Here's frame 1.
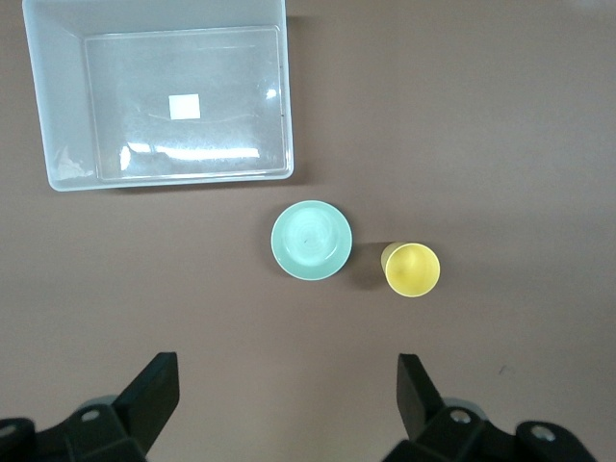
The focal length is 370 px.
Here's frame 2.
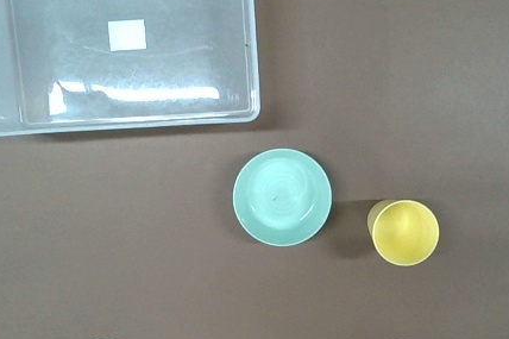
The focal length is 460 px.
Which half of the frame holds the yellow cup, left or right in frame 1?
right
